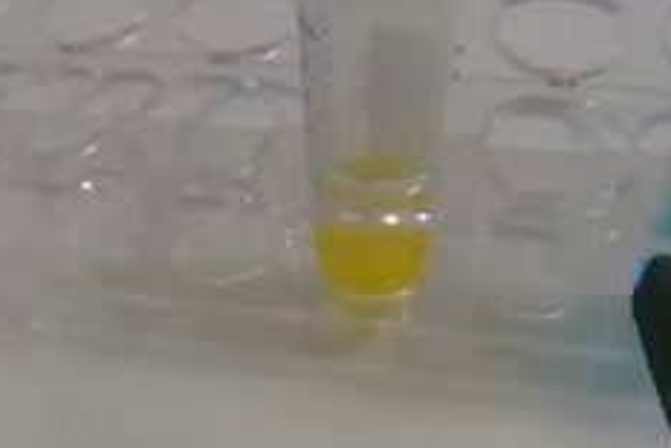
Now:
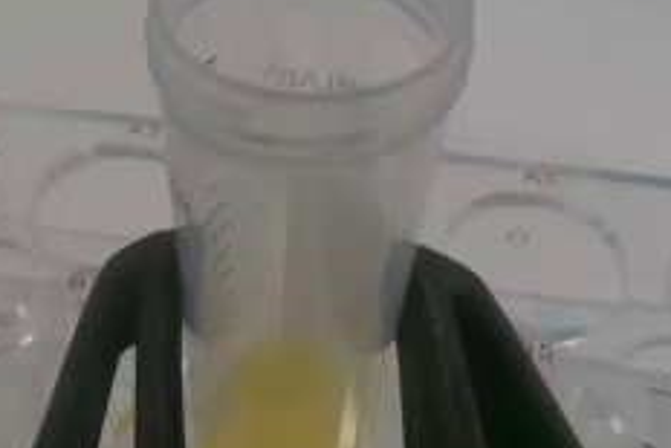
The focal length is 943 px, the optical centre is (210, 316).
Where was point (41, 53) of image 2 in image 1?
out of view
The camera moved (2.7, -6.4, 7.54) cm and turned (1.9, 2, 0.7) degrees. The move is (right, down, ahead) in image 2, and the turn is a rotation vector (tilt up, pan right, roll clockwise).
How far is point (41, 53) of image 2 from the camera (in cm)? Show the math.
Same point in image 1: out of view, so can't triangulate
Depth by eye ≈ 31.1 cm
